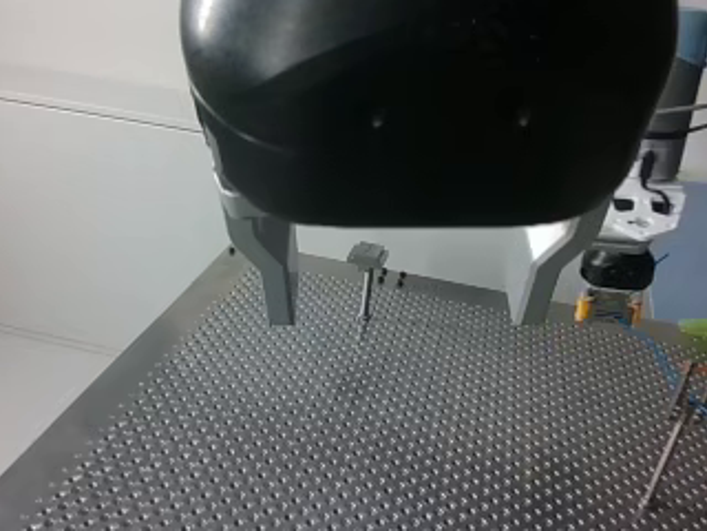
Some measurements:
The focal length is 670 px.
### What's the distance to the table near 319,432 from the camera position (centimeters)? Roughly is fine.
Approximately 70 centimeters

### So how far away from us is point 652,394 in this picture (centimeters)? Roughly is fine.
Approximately 83 centimeters

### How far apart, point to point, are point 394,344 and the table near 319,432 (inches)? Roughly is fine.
Approximately 8 inches

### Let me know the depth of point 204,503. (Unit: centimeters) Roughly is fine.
Approximately 60 centimeters

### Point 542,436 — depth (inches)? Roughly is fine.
Approximately 29 inches

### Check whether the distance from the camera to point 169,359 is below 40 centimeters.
No

